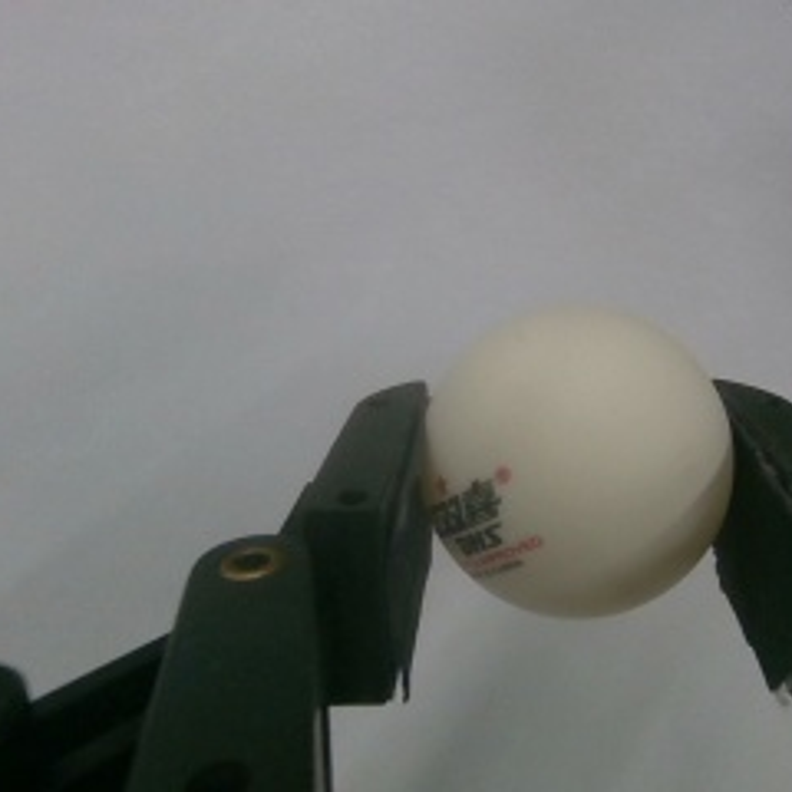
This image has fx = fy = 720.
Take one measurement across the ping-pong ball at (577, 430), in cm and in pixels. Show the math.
Physical size ≈ 3.3 cm
Edge pixels: (577, 308), (577, 615)
Size in pixels = 615 - 308 = 307 px
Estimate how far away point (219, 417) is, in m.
0.19
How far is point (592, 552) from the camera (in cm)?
7.0
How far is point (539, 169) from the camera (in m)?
0.28
